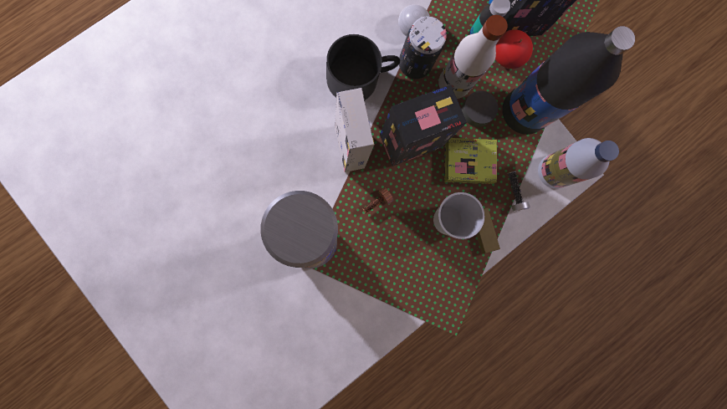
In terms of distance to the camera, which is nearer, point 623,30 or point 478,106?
point 623,30

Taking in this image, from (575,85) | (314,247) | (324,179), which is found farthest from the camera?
(324,179)

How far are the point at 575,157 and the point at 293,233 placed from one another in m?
0.514

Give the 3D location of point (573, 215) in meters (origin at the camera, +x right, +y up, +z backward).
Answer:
(0.668, -0.035, -1.636)

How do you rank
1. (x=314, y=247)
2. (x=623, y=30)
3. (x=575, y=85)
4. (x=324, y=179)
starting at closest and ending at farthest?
(x=314, y=247) < (x=623, y=30) < (x=575, y=85) < (x=324, y=179)

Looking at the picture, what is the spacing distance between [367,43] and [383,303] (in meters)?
0.441

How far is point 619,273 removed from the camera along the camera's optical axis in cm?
162.6

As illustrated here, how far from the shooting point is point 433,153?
0.918m

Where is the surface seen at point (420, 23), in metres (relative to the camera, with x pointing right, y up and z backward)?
(0.090, 0.286, -0.810)

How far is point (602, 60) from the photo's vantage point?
2.166 feet

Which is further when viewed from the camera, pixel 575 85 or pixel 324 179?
pixel 324 179

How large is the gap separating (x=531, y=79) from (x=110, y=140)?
0.708 meters

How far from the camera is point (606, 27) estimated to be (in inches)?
67.51

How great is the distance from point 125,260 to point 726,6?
202.0 cm

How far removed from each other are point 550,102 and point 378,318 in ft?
1.463

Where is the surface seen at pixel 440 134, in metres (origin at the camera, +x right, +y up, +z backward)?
(0.114, 0.104, -0.761)

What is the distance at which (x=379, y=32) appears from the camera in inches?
36.88

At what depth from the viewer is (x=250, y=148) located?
89.7 cm

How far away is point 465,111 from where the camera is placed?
2.979ft

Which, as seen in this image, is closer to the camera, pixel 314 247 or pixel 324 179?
pixel 314 247

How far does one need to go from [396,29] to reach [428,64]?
0.125m

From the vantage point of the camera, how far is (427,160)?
3.006 feet

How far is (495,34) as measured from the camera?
70.5cm
